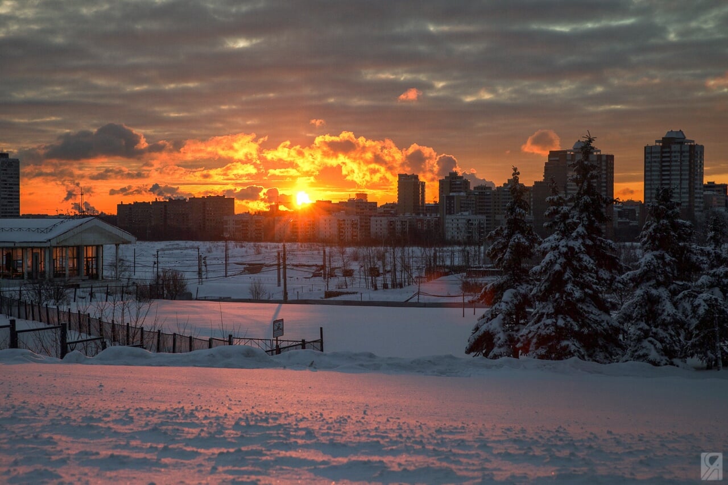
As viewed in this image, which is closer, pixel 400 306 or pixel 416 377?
pixel 416 377

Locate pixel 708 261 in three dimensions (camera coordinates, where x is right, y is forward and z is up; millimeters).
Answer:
(11850, 19281, -645)

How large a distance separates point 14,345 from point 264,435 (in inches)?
450

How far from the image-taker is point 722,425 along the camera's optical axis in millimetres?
9391

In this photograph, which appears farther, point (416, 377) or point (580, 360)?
point (580, 360)

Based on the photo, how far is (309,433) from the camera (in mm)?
7641

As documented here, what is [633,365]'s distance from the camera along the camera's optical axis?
16.3m

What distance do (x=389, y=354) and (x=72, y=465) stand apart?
20.7m

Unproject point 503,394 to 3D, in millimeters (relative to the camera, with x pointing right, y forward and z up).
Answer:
(2836, 11445, -3097)

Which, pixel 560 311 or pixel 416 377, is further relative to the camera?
pixel 560 311

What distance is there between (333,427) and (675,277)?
1616cm

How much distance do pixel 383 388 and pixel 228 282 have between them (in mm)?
66812

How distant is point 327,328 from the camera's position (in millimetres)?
34375

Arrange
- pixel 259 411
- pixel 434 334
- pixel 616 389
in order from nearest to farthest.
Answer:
pixel 259 411, pixel 616 389, pixel 434 334

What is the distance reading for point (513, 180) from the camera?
70.0 ft

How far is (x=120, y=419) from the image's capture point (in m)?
8.02

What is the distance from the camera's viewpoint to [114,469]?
613 cm

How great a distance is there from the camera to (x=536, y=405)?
10.3 metres

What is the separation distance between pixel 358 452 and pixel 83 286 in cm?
3959

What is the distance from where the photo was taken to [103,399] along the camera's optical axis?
9156 mm

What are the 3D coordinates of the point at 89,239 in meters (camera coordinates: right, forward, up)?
(-20.84, 42.62, 0.22)

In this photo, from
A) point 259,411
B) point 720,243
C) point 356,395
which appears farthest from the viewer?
point 720,243

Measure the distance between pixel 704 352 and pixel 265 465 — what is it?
57.0 ft
